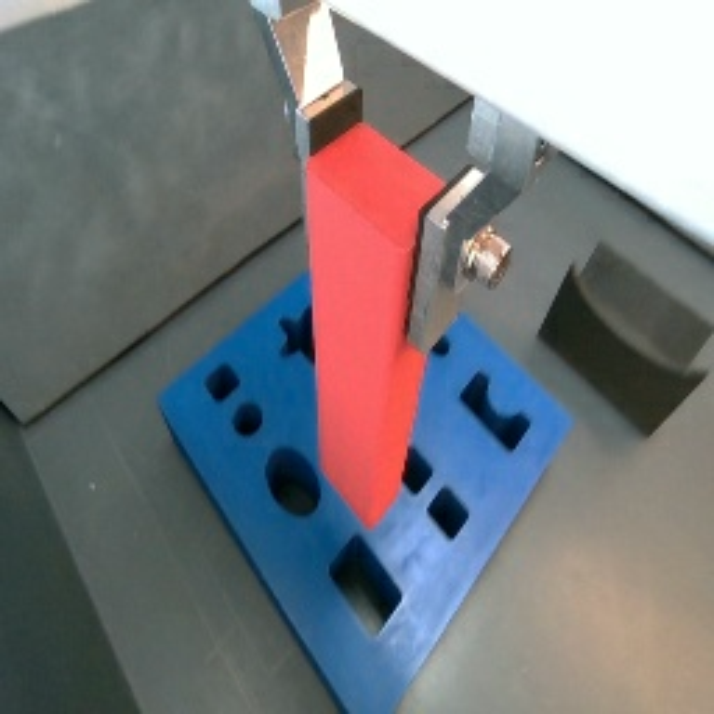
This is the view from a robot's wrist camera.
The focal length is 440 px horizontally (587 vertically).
Question: Check whether the distance from the camera to the spot at pixel (690,316) is below 60 cm.
[1] No
[2] Yes
Answer: 2

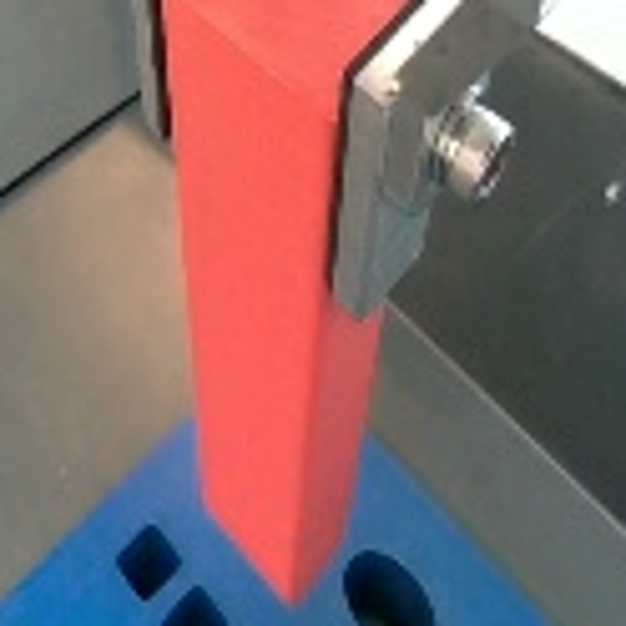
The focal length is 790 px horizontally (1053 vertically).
Question: Check whether the distance from the camera to the spot at pixel (472,623) is below 50 cm.
[1] No
[2] Yes
Answer: 2

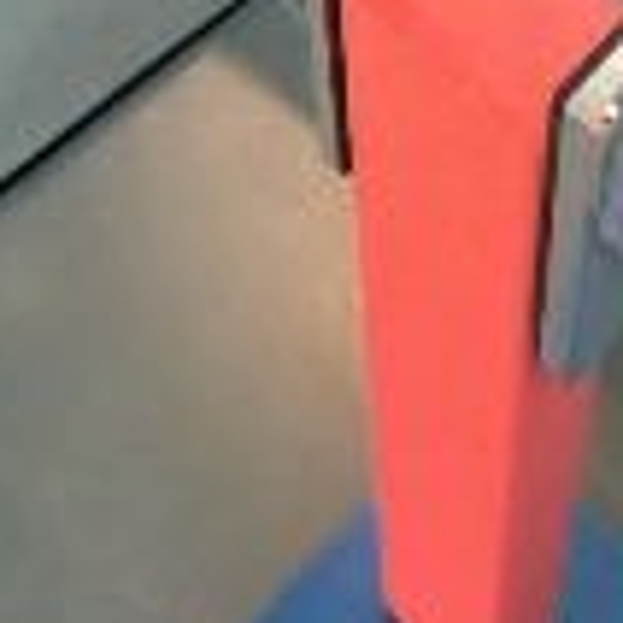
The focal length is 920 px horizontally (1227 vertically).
Question: Check whether the distance from the camera to the spot at pixel (138,167) is below 60 cm.
[1] No
[2] Yes
Answer: 2

